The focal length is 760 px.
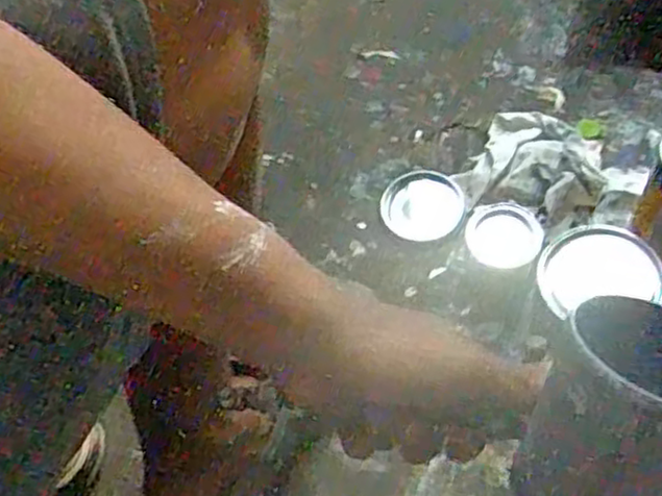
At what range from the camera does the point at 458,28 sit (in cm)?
100.8

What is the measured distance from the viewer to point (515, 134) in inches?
33.68

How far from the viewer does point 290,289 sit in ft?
1.10

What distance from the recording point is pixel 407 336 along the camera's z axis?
34.7cm

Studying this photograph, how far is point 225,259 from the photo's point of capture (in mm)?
326

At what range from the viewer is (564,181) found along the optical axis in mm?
782

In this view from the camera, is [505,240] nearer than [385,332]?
No

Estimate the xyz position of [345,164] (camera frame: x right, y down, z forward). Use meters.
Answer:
(0.017, -0.099, 0.890)

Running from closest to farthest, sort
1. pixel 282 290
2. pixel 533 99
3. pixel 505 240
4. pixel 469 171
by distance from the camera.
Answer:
pixel 282 290 < pixel 505 240 < pixel 469 171 < pixel 533 99

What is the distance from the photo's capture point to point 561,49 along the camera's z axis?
95.9cm

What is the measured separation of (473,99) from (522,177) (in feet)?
0.53

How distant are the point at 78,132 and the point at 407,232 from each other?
21.71 inches

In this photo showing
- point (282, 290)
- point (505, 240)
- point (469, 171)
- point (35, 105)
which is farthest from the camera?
point (469, 171)

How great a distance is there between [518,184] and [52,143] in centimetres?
60.4

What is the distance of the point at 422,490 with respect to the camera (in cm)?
67.3

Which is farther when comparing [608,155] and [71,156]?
[608,155]

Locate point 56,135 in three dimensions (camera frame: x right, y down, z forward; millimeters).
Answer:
(-106, -43, 299)

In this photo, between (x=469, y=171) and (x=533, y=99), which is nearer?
(x=469, y=171)

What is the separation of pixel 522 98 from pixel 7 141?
0.73 metres

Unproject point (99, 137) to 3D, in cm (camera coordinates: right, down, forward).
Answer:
(-9.2, -4.4, 30.6)

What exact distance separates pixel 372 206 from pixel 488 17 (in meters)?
0.36

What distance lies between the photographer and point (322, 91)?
3.196 ft

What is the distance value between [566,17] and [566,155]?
0.27 m
